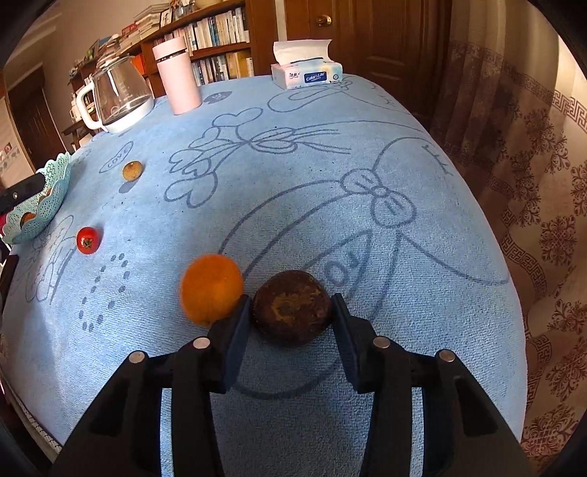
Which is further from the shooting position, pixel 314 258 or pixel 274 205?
pixel 274 205

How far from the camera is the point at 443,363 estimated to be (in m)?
0.06

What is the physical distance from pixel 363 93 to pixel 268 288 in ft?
1.31

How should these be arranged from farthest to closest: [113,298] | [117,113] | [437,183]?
[117,113], [437,183], [113,298]

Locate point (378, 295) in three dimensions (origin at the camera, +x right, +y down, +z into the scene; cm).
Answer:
(5.1, 3.1, 12.3)

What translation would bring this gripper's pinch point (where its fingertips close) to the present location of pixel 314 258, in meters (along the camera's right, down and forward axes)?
(0.013, -0.026, 0.015)

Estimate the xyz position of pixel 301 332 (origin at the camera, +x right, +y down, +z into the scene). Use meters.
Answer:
(0.004, 0.043, 0.101)

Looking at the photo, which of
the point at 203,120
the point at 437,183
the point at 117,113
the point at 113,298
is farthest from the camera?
the point at 117,113

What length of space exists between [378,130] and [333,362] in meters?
0.26

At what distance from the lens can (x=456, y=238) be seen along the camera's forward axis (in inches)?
5.63

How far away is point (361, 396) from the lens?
8.8 centimetres

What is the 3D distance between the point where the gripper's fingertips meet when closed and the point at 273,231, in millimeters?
56

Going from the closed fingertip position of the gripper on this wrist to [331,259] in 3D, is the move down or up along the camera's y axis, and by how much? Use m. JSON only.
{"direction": "up", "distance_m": 0.025}

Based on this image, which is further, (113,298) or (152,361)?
(113,298)

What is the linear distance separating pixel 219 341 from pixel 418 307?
109 millimetres

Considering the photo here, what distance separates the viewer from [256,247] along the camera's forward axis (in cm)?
15.4

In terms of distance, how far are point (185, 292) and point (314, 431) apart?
0.10m

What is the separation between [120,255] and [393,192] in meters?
0.25

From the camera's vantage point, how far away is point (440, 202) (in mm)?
167

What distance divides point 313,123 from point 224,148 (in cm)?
11.7

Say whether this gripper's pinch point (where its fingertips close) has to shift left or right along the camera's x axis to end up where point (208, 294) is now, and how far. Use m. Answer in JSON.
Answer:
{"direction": "left", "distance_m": 0.043}

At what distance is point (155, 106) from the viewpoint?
0.42m

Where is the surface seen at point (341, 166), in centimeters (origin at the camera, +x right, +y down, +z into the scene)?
(4.7, -7.2, 20.4)

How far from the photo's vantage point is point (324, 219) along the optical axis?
163mm

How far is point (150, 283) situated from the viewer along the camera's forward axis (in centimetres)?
13.9

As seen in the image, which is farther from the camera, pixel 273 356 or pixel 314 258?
pixel 314 258

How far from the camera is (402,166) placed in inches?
7.82
